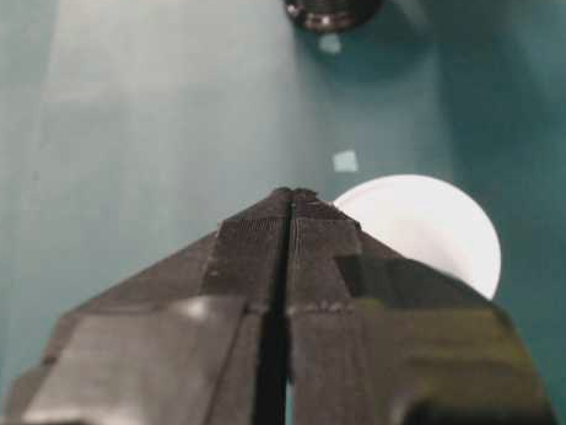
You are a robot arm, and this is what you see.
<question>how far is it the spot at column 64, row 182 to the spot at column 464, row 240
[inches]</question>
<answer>roughly 9.8 inches</answer>
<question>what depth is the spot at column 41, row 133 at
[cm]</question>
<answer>roughly 48.5 centimetres</answer>
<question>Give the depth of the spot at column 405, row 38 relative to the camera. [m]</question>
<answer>roughly 0.471 metres</answer>
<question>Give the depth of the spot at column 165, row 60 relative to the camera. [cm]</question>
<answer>roughly 50.1 centimetres</answer>
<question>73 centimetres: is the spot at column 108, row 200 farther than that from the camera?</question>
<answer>no</answer>
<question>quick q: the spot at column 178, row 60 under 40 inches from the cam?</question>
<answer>yes</answer>
